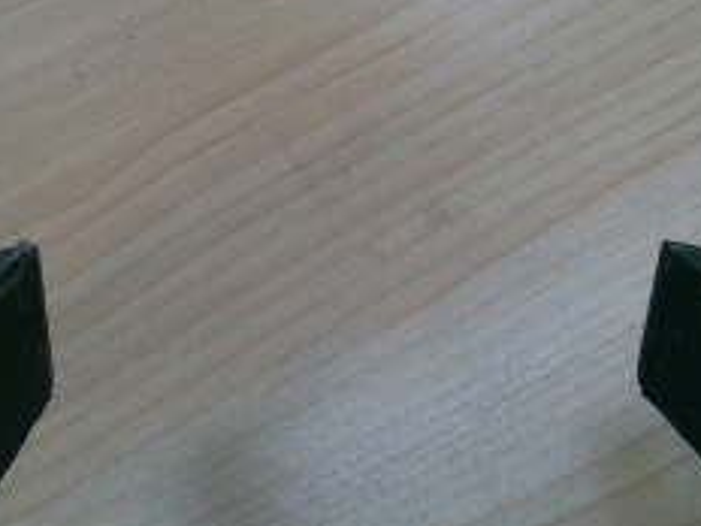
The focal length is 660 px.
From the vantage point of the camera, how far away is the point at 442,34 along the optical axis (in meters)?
0.173

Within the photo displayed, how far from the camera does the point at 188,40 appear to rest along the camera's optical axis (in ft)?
0.608

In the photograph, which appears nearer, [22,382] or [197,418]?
[22,382]

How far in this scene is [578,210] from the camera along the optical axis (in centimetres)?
14.5

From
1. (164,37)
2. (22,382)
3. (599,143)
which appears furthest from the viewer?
(164,37)

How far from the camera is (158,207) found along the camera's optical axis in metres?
0.160

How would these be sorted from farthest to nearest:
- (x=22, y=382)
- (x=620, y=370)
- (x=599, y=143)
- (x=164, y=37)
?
1. (x=164, y=37)
2. (x=599, y=143)
3. (x=620, y=370)
4. (x=22, y=382)

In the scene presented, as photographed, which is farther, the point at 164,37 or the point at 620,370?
the point at 164,37

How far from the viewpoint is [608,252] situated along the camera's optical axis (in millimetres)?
140

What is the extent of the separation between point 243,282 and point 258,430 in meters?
0.033

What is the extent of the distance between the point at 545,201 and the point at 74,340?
11.0cm

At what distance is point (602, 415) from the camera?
0.413 feet

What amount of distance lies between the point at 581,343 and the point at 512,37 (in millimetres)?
82

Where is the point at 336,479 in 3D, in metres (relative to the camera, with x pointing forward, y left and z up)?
(0.126, 0.003, -0.041)

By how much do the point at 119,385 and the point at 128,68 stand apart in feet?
0.315

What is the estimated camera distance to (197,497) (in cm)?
12.7

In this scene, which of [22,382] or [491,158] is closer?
[22,382]

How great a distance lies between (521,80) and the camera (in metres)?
0.163

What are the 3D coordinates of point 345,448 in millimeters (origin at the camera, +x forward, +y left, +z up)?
(128, 1, -36)

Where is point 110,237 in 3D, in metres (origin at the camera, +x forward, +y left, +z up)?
(0.157, 0.060, 0.006)

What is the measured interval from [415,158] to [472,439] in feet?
0.214

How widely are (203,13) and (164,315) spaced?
0.319 ft

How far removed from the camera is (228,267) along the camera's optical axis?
0.491 feet
